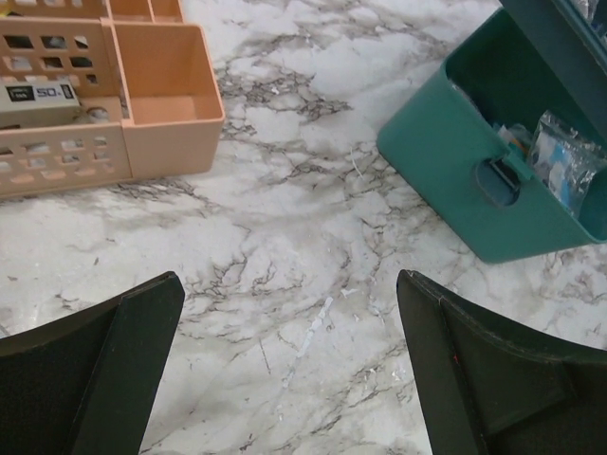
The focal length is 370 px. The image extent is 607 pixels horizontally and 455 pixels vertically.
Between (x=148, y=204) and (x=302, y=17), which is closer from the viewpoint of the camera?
(x=148, y=204)

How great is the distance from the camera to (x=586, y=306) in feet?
1.532

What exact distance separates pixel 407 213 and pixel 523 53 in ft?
0.686

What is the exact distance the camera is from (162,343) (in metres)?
0.129

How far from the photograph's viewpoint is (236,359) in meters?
0.308

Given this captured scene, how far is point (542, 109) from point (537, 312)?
0.770 feet

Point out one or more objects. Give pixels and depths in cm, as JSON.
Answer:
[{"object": "labelled box", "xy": [38, 95], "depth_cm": 27.0}]

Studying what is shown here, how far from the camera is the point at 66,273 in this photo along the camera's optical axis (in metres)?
0.283

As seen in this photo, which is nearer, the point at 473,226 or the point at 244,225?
the point at 244,225

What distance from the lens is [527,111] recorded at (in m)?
0.428

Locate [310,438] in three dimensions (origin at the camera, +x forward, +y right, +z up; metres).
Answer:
(0.311, 0.003, -0.174)

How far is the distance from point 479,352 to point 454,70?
446 mm

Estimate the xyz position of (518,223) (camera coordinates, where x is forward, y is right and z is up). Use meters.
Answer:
(0.350, 0.200, 0.009)

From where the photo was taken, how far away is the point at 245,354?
0.311m

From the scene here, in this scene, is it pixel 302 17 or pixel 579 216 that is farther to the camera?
pixel 302 17

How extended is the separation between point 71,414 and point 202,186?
276 millimetres

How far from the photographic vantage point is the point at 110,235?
0.301 meters

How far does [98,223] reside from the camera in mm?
301
